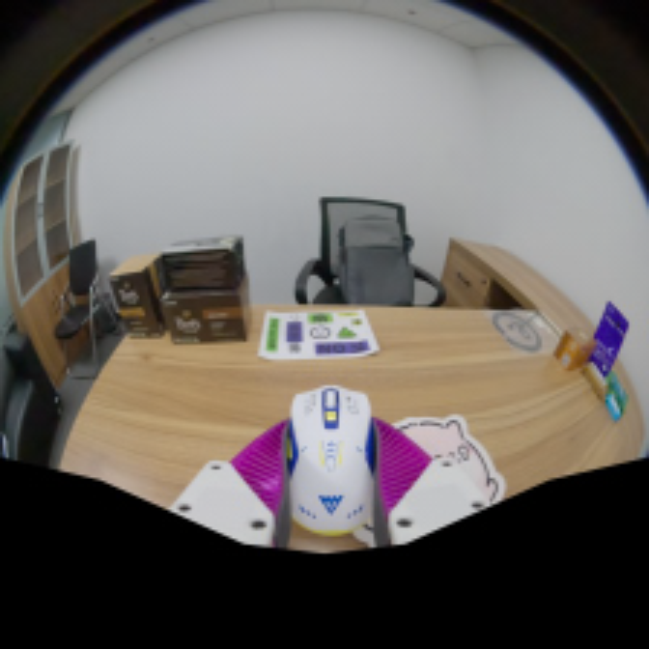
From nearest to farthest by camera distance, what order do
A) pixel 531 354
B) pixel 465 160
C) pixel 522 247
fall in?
pixel 531 354
pixel 465 160
pixel 522 247

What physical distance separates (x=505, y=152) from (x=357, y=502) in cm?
217.2

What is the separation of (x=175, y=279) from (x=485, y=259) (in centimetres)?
118.2

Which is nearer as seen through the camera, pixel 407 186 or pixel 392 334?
pixel 392 334

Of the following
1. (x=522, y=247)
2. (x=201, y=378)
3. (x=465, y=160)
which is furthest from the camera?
(x=522, y=247)

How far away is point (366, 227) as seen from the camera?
3.497 ft

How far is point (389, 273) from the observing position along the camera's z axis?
1.07 m

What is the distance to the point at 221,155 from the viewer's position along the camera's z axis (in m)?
1.20

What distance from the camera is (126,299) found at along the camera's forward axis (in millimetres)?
367

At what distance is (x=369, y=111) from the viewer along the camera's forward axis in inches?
42.97

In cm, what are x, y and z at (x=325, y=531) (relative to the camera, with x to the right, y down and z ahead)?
(0.0, 11.1, 10.0)

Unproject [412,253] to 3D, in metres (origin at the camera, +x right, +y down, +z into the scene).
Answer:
(0.614, -0.492, 1.655)

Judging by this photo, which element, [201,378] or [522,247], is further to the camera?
[522,247]

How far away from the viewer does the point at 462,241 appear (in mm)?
1191

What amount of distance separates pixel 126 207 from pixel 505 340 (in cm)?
220.9

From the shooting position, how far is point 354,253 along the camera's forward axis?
1.05 meters

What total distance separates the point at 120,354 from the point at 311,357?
0.39 m

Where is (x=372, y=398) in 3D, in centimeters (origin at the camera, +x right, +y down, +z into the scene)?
(6.7, 10.6, 34.5)

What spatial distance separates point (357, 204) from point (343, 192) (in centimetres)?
34.7

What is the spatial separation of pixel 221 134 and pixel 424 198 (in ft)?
4.47

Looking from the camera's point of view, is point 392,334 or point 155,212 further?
point 155,212

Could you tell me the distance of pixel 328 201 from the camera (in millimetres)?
1120

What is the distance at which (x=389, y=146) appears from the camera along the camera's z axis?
1.23m
